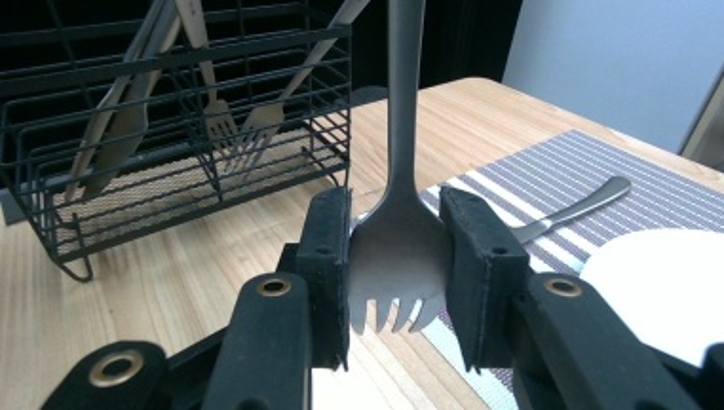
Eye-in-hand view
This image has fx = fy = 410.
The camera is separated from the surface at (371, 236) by 3.7in.
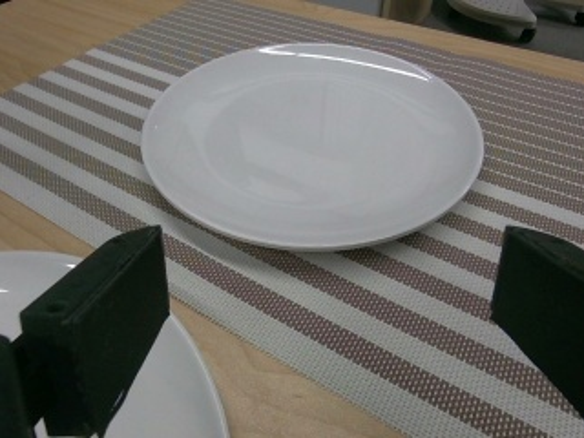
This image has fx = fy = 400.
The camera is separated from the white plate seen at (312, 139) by 9.9in.
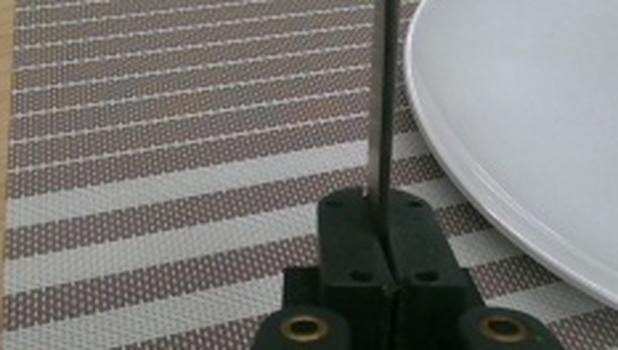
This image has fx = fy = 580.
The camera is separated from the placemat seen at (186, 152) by 7.6in.
